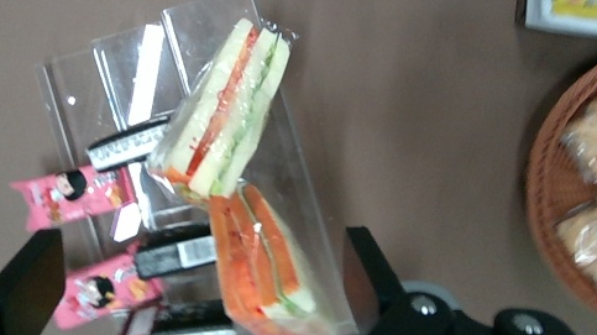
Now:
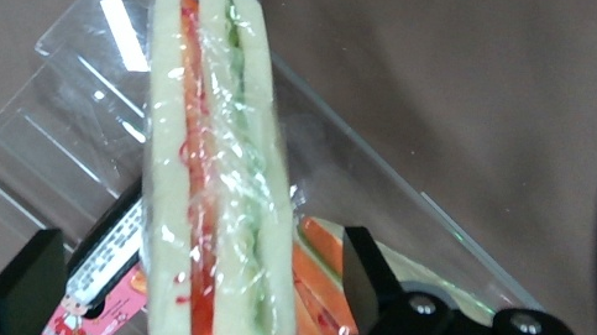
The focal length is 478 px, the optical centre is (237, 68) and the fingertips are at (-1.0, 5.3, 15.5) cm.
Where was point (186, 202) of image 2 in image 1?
[211, 113]
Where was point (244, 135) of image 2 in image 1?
[251, 104]
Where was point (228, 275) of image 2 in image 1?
[216, 150]
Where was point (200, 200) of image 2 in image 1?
[218, 117]
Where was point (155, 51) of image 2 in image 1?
[228, 42]
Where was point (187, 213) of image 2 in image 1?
[209, 119]
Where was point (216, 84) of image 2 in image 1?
[249, 75]
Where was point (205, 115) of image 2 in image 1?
[238, 85]
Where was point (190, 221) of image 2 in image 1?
[209, 122]
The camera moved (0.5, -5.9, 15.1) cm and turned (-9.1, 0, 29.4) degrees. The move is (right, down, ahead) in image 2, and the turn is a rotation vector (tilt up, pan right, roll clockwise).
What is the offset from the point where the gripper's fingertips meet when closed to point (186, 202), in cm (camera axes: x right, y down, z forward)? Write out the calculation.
Match in image 1: (211, 113)
Lens distortion: small
Without the rotation = (211, 113) rotated by (9.1, 0, -29.4) degrees = (217, 47)
Disparity in y = 47 - 202 = -155 px
Pixels from centre = 47 - 68 = -21 px
Depth = (focal length · move down - pixels from centre · move ahead) / disparity = (478 · (-5.9) - (-21) · 15.1) / (-155) = (-2820.2 - (-317.1)) / (-155) = -2503.1 / (-155) = 16.1 cm
Right of the camera = (x - centre x) · depth / focal length = (186 - 237) · 16.1 / 478 = -1.7 cm
Down from the camera = (y - centre y) · depth / focal length = (202 - 68) · 16.1 / 478 = 4.5 cm
Offset = (right, down, depth) - fingertips = (-1.7, 4.5, 16.1) - (-1.0, 5.3, 15.5) = (-0.7, -0.8, 0.6) cm
Between the fingers? maybe
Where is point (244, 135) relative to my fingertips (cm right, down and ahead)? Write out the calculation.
Match in image 1: (251, 104)
Lens distortion: small
Without the rotation = (251, 104) rotated by (9.1, 0, -29.4) degrees = (248, 20)
Disparity in y = 20 - 135 = -115 px
Pixels from centre = 20 - 68 = -48 px
Depth = (focal length · move down - pixels from centre · move ahead) / disparity = (478 · (-5.9) - (-48) · 15.1) / (-115) = (-2820.2 - (-724.8)) / (-115) = -2095.4 / (-115) = 18.2 cm
Right of the camera = (x - centre x) · depth / focal length = (244 - 237) · 18.2 / 478 = 0.3 cm
Down from the camera = (y - centre y) · depth / focal length = (135 - 68) · 18.2 / 478 = 2.6 cm
Offset = (right, down, depth) - fingertips = (0.3, 2.6, 18.2) - (-1.0, 5.3, 15.5) = (1.3, -2.7, 2.7) cm
Between the fingers? no
